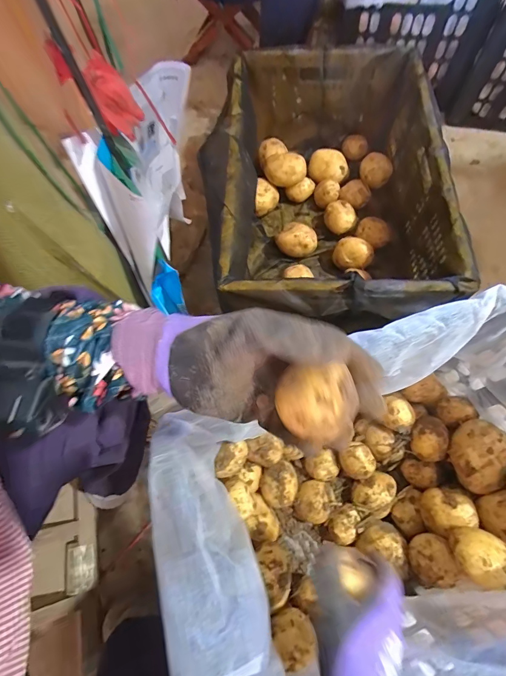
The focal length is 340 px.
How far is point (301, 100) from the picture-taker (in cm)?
79.7

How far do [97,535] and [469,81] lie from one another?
1296 millimetres

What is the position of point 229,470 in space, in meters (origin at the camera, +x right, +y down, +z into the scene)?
(-0.035, 0.201, 0.519)

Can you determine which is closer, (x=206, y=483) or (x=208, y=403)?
(x=208, y=403)

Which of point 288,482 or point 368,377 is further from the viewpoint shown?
point 288,482

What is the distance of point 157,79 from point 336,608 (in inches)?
29.43

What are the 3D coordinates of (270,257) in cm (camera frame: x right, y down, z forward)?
(4.1, -18.8, 78.3)

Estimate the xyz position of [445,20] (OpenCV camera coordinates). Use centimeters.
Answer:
(44.5, -73.2, 76.1)

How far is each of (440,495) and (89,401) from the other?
0.518 meters

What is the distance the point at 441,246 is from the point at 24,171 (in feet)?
1.980

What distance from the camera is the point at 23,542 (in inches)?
12.09

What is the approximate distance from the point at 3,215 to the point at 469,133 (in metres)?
1.077

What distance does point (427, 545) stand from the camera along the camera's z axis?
47.7 cm

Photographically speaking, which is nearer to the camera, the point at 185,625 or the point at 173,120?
the point at 185,625

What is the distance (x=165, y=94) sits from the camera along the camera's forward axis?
58.8 cm

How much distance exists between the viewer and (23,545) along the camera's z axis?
0.306 m

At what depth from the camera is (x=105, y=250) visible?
1.427ft

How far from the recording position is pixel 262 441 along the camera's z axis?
21.76 inches

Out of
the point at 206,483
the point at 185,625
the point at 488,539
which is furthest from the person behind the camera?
the point at 488,539

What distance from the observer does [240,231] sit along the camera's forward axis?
606 mm

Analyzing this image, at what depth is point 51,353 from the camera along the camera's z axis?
23.1cm

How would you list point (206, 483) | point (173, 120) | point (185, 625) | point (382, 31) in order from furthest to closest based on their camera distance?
1. point (382, 31)
2. point (173, 120)
3. point (206, 483)
4. point (185, 625)

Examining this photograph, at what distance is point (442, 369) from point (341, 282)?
248mm
